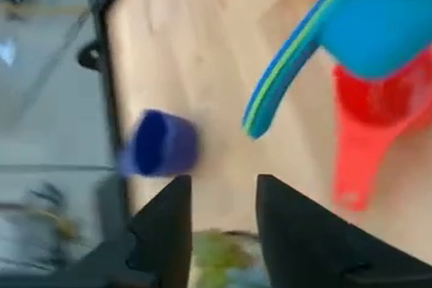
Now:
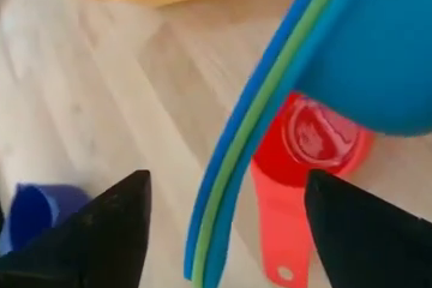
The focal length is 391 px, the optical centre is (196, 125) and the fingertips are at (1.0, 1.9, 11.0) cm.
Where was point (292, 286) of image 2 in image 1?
[354, 207]
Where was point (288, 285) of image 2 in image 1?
[351, 206]
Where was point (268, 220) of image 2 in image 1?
[345, 152]
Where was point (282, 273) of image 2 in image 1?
[349, 197]
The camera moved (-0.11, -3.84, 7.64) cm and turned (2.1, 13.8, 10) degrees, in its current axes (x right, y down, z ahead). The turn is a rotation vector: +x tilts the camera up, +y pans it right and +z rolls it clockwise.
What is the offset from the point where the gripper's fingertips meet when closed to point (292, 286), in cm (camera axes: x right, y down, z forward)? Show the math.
In image 1: (354, 207)
Lens distortion: small
Without the rotation = (354, 207) rotated by (-2.1, -13.8, -10) degrees = (266, 197)
Parallax in y = 197 - 286 = -89 px
Pixels from centre = 197 - 125 = 72 px
Depth = (focal length * move down - pixels from centre * move ahead) / parallax = (391 * (-3.84) - 72 * 7.64) / (-89) = (-1501.44 - 550.08) / (-89) = -2051.52 / (-89) = 23.1 cm
Right of the camera = (x - centre x) * depth / focal length = (292 - 196) * 23.1 / 391 = 5.7 cm
Down from the camera = (y - centre y) * depth / focal length = (286 - 125) * 23.1 / 391 = 9.5 cm
Offset = (right, down, depth) - fingertips = (5.7, 9.5, 23.1) - (1.0, 1.9, 11.0) = (4.7, 7.6, 12.1) cm
Would the fingertips close on that exact spot? no
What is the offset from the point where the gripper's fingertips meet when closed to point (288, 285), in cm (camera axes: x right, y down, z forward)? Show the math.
In image 1: (351, 206)
Lens distortion: small
Without the rotation = (351, 206) rotated by (-2.1, -13.8, -10) degrees = (263, 197)
Parallax in y = 197 - 285 = -88 px
Pixels from centre = 197 - 125 = 72 px
Depth = (focal length * move down - pixels from centre * move ahead) / parallax = (391 * (-3.84) - 72 * 7.64) / (-88) = (-1501.44 - 550.08) / (-88) = -2051.52 / (-88) = 23.3 cm
Right of the camera = (x - centre x) * depth / focal length = (288 - 196) * 23.3 / 391 = 5.5 cm
Down from the camera = (y - centre y) * depth / focal length = (285 - 125) * 23.3 / 391 = 9.5 cm
Offset = (right, down, depth) - fingertips = (5.5, 9.5, 23.3) - (1.0, 1.9, 11.0) = (4.5, 7.6, 12.3) cm
Would the fingertips close on that exact spot? no
